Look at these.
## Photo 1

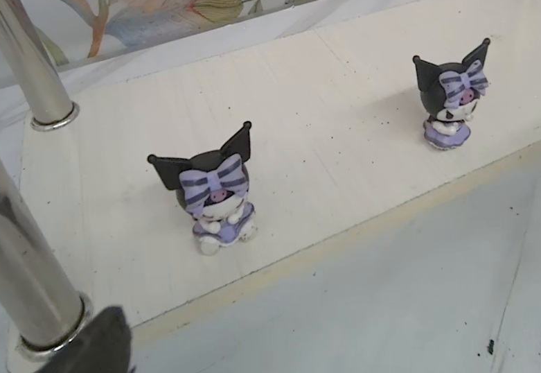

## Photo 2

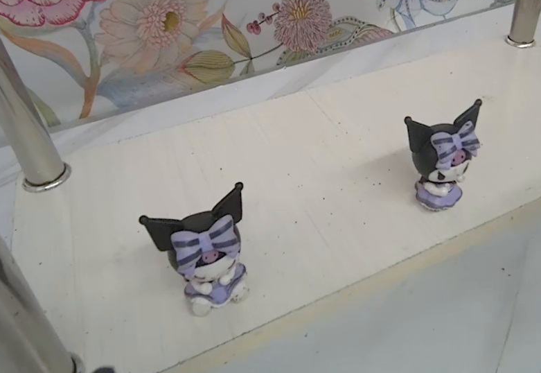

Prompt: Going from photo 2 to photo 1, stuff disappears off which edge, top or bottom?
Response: top

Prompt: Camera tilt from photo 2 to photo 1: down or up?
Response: down

